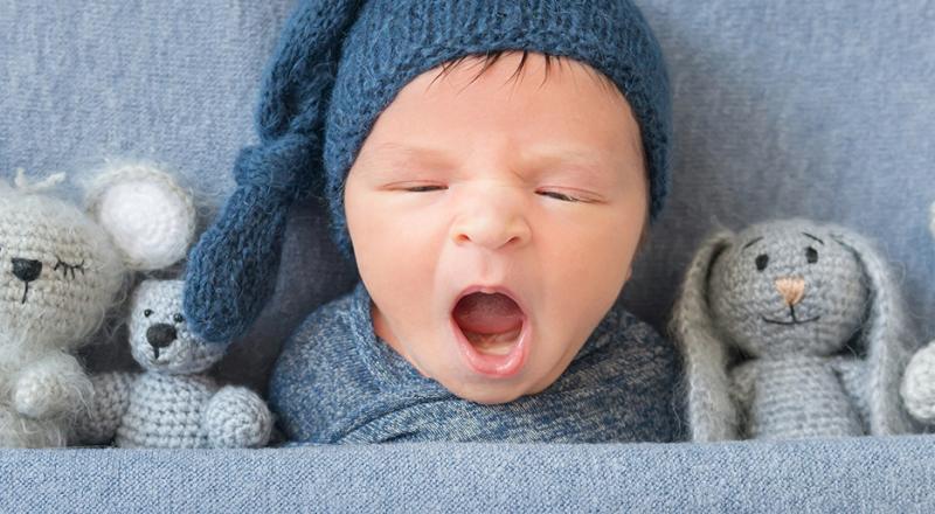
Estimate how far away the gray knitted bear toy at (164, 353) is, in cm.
47.7
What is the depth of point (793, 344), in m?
0.492
